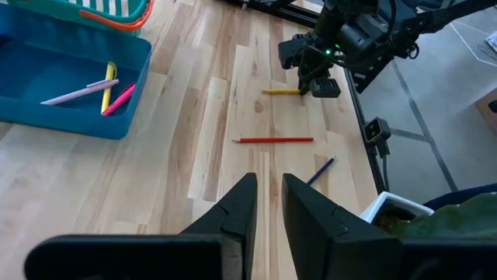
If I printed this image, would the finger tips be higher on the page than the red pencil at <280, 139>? No
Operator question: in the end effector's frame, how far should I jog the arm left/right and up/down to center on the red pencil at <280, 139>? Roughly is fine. Right by 2in, then down by 4in
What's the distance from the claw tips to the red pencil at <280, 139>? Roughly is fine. About 15in
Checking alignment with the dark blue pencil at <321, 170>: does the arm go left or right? Right
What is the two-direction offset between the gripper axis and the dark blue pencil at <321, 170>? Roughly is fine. Right by 5in, then down by 6in
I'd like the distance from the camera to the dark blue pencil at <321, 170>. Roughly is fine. About 19in
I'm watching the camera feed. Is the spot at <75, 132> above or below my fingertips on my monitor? Above
